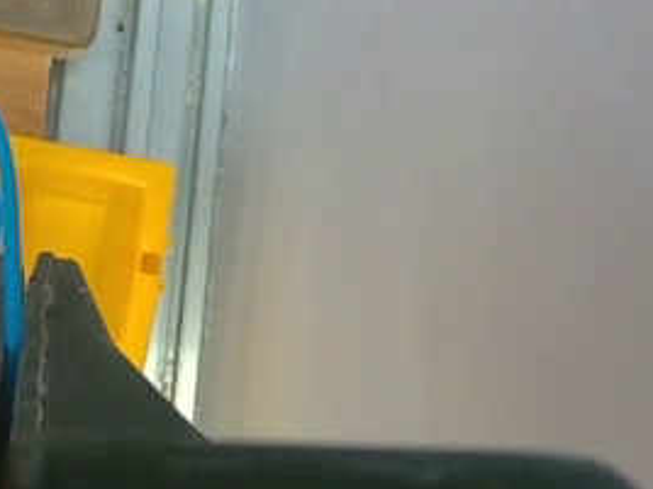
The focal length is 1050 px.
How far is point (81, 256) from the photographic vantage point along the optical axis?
0.377 meters

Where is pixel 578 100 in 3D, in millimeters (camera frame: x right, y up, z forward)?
(48, 29, 226)

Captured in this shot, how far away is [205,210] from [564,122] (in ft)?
0.803

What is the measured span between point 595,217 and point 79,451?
19.4 cm

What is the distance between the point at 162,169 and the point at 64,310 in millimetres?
243

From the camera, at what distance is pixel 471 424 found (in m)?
0.253

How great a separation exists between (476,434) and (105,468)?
0.224 meters

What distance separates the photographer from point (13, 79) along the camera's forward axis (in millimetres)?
412

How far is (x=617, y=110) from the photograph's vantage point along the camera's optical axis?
0.215 metres

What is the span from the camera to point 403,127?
11.74 inches

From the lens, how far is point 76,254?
37.7 cm

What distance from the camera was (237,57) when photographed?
462 millimetres

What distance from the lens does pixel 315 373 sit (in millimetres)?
338

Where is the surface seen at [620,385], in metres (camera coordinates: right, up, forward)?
(0.050, -0.025, 0.208)

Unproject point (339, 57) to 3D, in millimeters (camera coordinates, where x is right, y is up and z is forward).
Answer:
(3, 61, 346)

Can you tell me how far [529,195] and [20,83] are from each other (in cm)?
24.6

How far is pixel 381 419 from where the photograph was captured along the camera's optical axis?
29.4cm
